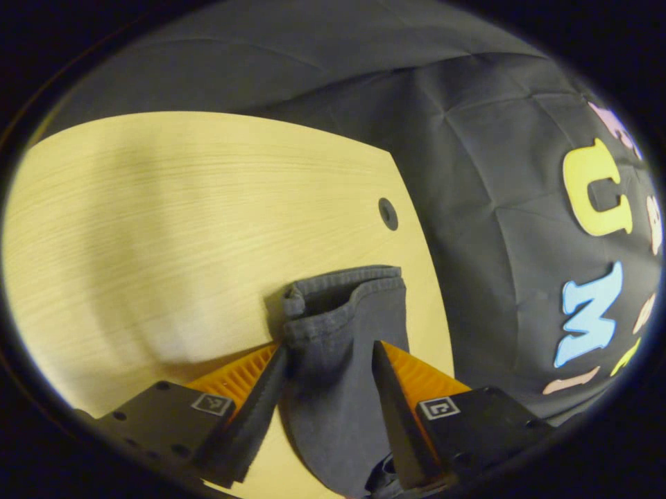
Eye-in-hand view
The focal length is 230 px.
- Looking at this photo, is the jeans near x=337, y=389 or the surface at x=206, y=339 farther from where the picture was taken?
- The jeans near x=337, y=389
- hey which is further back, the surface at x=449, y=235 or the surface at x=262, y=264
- The surface at x=449, y=235
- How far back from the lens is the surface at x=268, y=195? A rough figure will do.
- 19cm
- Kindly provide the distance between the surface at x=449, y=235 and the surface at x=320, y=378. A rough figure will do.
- 61cm
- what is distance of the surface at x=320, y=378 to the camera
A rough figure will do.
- 14cm
